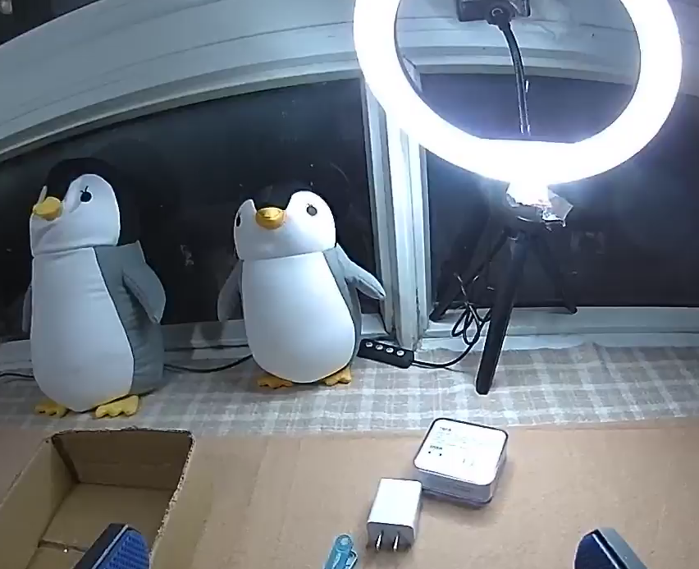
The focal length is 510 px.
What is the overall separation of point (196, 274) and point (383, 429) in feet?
1.078

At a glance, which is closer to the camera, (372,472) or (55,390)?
(372,472)

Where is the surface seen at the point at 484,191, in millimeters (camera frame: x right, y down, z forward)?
(144, -104, 531)

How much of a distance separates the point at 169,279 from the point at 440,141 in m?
0.399

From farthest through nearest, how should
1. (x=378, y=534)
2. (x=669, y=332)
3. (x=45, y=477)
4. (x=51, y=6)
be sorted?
(x=669, y=332) > (x=51, y=6) > (x=45, y=477) > (x=378, y=534)

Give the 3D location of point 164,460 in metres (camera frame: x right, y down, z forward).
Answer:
(-0.162, 0.146, 0.399)

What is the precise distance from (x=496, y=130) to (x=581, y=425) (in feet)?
0.935

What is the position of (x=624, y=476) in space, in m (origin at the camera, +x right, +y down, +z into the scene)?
(0.240, 0.156, 0.368)

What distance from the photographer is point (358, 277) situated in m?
0.521

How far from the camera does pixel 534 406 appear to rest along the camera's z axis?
1.554 feet

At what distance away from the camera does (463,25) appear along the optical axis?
1.398 feet

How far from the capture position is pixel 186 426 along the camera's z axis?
0.500 meters

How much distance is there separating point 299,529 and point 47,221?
0.422m

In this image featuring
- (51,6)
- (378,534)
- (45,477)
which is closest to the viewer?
(378,534)

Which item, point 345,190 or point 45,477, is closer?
point 45,477

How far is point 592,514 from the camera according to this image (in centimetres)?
33.7

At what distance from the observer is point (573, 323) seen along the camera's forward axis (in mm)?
590

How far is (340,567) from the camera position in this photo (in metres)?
0.304

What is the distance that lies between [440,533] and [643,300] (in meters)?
0.444

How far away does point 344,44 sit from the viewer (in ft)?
1.490

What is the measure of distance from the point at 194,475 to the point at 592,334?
1.605 feet

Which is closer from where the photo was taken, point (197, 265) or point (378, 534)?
point (378, 534)

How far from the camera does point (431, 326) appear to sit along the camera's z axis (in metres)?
0.609
